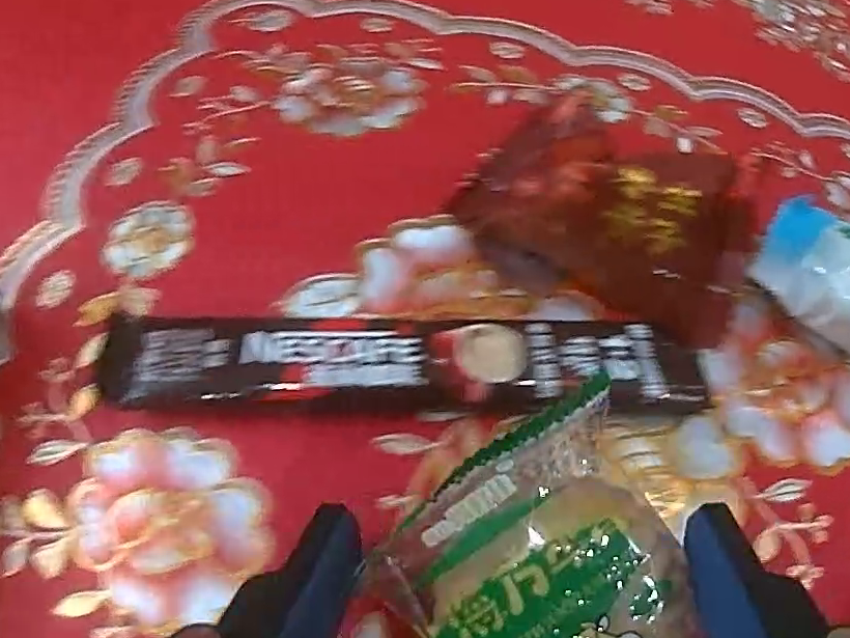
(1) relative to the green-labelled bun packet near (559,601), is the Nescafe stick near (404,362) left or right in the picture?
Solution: left
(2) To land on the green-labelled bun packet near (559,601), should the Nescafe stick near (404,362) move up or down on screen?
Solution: down
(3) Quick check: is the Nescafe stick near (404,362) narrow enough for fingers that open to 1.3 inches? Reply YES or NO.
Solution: YES
